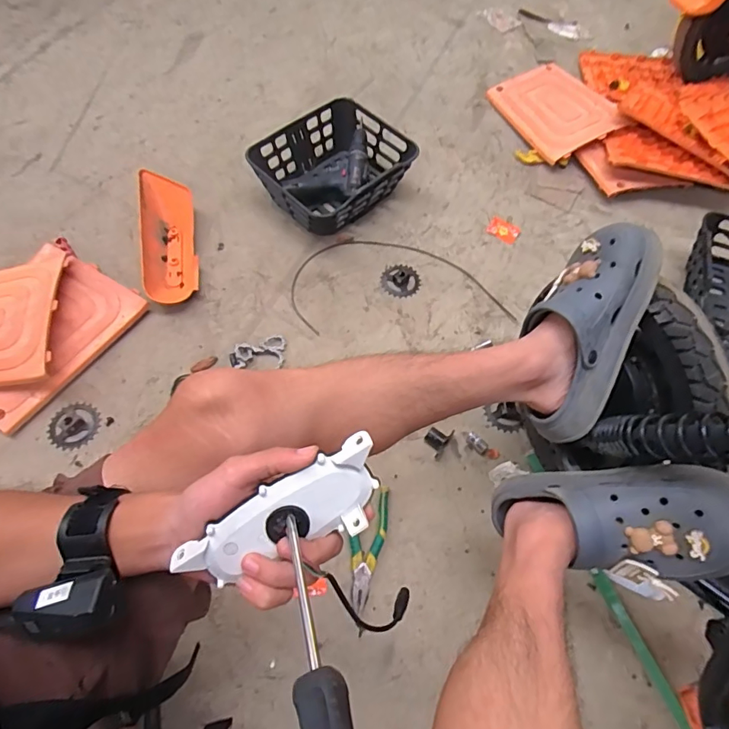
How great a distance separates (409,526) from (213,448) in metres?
0.490

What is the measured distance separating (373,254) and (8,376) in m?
0.735

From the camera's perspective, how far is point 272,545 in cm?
32.0

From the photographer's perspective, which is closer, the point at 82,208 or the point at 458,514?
the point at 458,514

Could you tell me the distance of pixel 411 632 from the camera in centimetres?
72.8

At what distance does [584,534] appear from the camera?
1.625 ft

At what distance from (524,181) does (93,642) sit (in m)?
1.237

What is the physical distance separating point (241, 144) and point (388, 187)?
15.75 inches

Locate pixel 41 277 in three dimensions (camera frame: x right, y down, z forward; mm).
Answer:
(-635, -171, 914)

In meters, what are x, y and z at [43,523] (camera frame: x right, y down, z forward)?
(-0.237, 0.117, 0.343)

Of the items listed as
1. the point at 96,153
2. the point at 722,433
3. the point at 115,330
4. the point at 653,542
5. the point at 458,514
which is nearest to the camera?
the point at 722,433

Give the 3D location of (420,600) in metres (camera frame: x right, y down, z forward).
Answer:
(0.089, 0.375, 0.740)

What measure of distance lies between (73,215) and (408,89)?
37.08 inches

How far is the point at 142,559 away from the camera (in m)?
0.336

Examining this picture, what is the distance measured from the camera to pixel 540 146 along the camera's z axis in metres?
1.211

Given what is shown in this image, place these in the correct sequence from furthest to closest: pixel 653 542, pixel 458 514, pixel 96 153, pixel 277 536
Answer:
pixel 96 153 → pixel 458 514 → pixel 653 542 → pixel 277 536

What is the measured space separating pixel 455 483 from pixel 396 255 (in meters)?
0.519

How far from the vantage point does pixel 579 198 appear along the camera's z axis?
3.761 feet

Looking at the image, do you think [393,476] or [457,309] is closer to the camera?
[393,476]

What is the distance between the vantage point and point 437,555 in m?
0.763

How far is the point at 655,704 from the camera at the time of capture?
2.282 feet

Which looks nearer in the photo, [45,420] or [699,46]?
[45,420]

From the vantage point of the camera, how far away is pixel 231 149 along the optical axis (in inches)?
45.74
